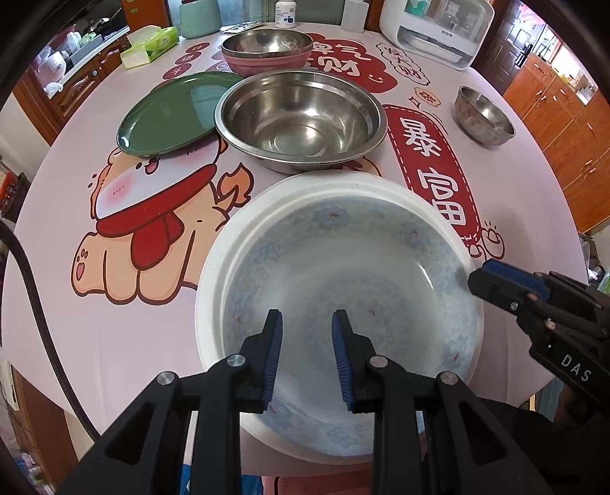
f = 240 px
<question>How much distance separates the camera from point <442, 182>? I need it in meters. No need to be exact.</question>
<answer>0.22m.</answer>
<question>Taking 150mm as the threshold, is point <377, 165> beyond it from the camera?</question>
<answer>Yes.</answer>
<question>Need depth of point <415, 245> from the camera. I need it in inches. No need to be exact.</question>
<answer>7in.</answer>
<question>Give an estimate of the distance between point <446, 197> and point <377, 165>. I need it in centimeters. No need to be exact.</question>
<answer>8cm.</answer>
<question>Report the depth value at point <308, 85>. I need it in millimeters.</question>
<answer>203mm.</answer>
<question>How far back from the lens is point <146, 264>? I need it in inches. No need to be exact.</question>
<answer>7in.</answer>
